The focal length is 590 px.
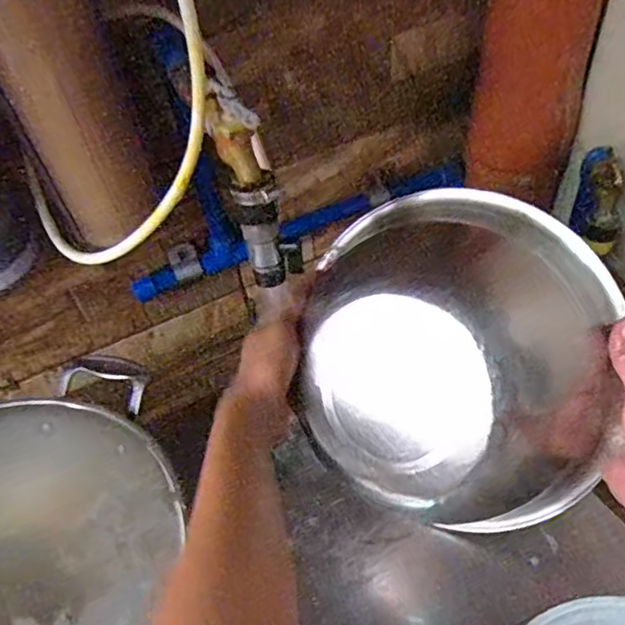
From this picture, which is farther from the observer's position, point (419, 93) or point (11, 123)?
point (419, 93)

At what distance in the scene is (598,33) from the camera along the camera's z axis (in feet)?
1.85

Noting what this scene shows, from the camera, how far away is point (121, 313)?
67.5cm

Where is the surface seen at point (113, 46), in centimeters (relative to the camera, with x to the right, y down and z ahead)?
(-13.5, -18.1, 41.0)

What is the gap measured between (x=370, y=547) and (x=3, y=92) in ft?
1.42

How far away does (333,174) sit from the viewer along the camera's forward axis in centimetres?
67.1

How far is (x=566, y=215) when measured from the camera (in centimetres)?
66.6

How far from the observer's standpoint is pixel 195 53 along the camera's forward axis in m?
0.35

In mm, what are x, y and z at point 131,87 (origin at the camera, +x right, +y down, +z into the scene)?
(-129, -160, 430)

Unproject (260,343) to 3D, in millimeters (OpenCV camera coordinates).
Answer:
(-36, 22, 412)

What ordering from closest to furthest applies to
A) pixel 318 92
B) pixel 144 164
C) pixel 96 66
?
pixel 96 66 < pixel 144 164 < pixel 318 92

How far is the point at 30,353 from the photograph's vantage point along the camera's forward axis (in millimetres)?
652

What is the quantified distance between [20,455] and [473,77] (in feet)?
1.84

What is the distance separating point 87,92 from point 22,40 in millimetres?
49

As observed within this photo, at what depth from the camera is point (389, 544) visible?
0.48 meters

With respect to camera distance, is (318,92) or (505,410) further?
(318,92)

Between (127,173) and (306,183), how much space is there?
239mm

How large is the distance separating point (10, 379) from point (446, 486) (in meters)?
0.51

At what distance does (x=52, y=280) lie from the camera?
60.1 centimetres

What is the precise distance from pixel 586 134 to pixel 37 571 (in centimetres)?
64.4

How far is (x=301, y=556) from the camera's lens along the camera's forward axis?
18.46 inches

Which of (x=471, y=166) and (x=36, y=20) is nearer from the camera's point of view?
(x=36, y=20)

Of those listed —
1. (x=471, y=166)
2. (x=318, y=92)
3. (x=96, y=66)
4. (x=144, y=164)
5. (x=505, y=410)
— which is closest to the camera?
(x=505, y=410)
